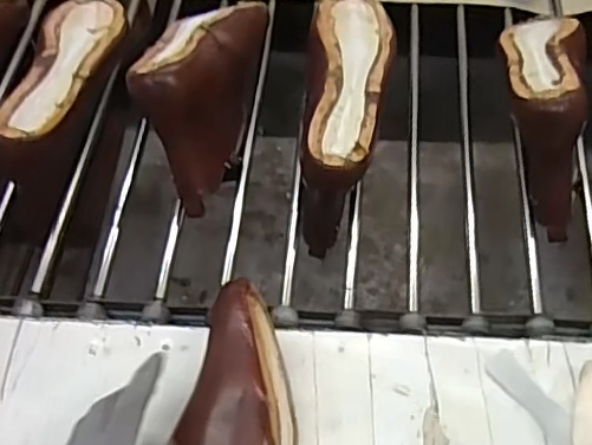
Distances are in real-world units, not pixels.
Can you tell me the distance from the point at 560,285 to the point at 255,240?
1.251ft

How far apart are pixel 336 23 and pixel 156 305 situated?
1.147 feet

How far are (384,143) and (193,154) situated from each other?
0.40m

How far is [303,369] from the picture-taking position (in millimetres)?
532

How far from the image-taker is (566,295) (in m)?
0.78

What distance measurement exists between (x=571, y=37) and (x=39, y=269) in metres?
0.59

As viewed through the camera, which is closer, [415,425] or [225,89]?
[415,425]

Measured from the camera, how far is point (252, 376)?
0.45m

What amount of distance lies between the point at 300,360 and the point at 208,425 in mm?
115

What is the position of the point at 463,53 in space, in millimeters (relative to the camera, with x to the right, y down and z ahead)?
(201, -198, 801)

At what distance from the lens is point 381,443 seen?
1.637 feet

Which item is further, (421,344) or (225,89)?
(225,89)

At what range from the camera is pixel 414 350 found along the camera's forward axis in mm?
542

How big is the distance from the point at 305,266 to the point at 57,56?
1.194 feet

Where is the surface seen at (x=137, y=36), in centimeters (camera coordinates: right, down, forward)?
(-19.9, -23.3, 87.4)

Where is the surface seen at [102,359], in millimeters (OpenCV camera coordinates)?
(-158, 113, 545)

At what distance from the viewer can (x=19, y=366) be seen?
54.4 centimetres

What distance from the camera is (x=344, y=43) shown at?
70.0 centimetres

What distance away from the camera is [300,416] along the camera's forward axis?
0.51m

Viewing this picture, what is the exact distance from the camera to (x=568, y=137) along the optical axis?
0.61 m
